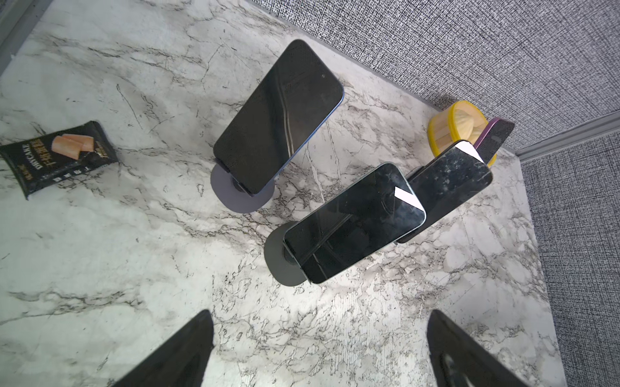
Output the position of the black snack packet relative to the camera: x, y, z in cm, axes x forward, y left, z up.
[21.4, 25.2, 3.9]
